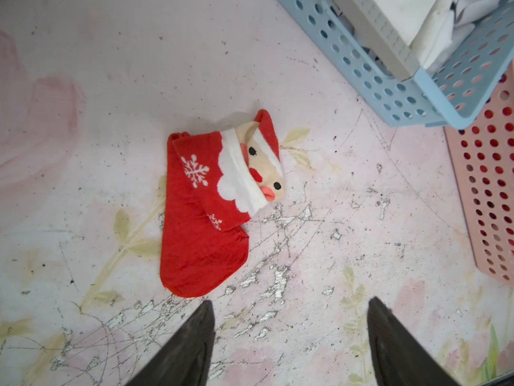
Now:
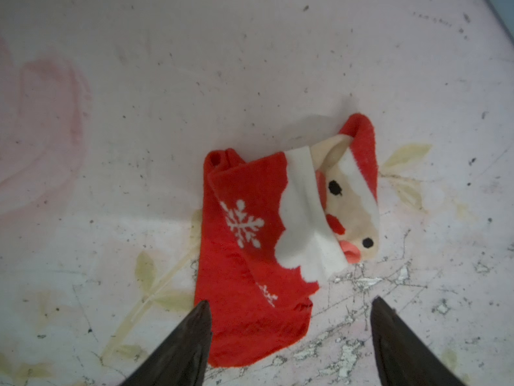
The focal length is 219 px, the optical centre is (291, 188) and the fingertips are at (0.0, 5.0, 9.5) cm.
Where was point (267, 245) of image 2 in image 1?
[212, 184]
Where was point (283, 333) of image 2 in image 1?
[230, 262]
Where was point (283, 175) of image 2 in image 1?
[219, 142]
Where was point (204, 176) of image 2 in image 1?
[167, 150]
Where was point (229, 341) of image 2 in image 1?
[190, 272]
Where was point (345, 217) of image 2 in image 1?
[261, 169]
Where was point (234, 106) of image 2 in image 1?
[186, 106]
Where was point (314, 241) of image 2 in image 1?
[243, 185]
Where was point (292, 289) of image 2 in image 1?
[231, 215]
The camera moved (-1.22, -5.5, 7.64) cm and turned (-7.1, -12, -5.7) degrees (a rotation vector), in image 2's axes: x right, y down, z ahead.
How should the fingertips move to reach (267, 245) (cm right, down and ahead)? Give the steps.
In image 1: (212, 184)
Lens distortion: small
Corrected for the turn = (212, 184) rotated by (7.1, 12, 5.7) degrees = (262, 152)
Disparity in y = 152 - 245 = -93 px
Pixels from centre = 152 - 188 = -36 px
Depth = (focal length * move down - pixels from centre * move ahead) / disparity = (219 * (-5.5) - (-36) * 7.64) / (-93) = (-1204.5 - (-275.04)) / (-93) = -929.46 / (-93) = 10.0 cm
Right of the camera = (x - centre x) * depth / focal length = (267 - 291) * 10.0 / 219 = -1.1 cm
Down from the camera = (y - centre y) * depth / focal length = (245 - 188) * 10.0 / 219 = 2.6 cm
From the fingertips = (right, down, depth) - fingertips = (-1.1, 2.6, 10.0) - (0.0, 5.0, 9.5) = (-1.1, -2.4, 0.5) cm
Would the fingertips close on that exact spot? no
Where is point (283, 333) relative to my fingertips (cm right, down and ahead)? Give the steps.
In image 1: (230, 262)
Lens distortion: small
Corrected for the turn = (230, 262) rotated by (7.1, 12, 5.7) degrees = (273, 227)
Disparity in y = 227 - 333 = -106 px
Pixels from centre = 227 - 188 = 39 px
Depth = (focal length * move down - pixels from centre * move ahead) / disparity = (219 * (-5.5) - 39 * 7.64) / (-106) = (-1204.5 - 297.96) / (-106) = -1502.46 / (-106) = 14.2 cm
Right of the camera: about -0.5 cm
Down from the camera: about 8.8 cm
From the fingertips = (right, down, depth) - fingertips = (-0.5, 8.8, 14.2) - (0.0, 5.0, 9.5) = (-0.5, 3.8, 4.7) cm
Would the fingertips close on that exact spot? no
